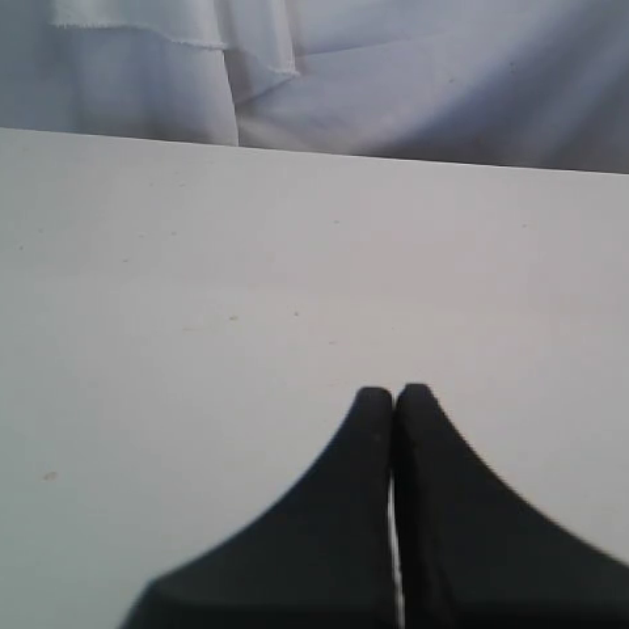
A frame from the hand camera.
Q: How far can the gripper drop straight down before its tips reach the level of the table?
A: 173mm
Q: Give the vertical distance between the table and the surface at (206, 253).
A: 0mm
